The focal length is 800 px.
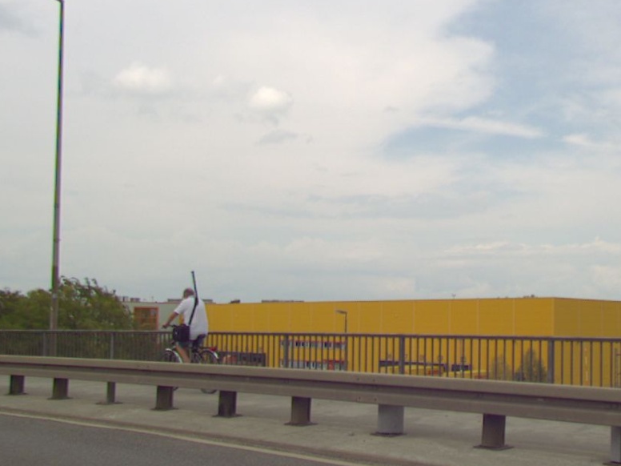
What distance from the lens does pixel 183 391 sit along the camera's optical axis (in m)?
11.6

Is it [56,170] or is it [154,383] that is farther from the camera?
[56,170]

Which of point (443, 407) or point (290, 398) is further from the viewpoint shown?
point (290, 398)

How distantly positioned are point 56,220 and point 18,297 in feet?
128

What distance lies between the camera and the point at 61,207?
62.6ft

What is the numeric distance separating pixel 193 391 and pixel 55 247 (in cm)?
851

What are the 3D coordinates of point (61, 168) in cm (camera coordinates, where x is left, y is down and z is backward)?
(559, -138, -1915)

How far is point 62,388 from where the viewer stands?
12.5 metres

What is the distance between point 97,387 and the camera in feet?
40.9

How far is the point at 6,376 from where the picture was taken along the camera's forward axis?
49.9 ft

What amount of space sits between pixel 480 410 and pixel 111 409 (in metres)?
4.66

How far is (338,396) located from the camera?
34.3 ft

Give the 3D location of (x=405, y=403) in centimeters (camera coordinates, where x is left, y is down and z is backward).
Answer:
(-118, 205, -965)

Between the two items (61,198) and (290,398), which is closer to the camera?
(290,398)

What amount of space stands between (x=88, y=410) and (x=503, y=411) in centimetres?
521

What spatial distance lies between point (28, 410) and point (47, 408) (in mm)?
252

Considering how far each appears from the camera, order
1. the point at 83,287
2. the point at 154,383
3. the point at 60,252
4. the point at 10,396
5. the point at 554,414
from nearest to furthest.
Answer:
the point at 554,414 → the point at 10,396 → the point at 154,383 → the point at 60,252 → the point at 83,287

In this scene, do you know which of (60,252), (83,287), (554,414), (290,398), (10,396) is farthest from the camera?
(83,287)

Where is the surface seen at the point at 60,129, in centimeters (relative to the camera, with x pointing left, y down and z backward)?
(560, -224, -1923)

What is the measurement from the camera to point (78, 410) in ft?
33.7

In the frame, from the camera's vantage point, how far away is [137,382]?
13.4 metres

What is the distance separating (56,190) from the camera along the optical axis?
19.0 meters

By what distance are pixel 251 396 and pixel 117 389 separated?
234 cm
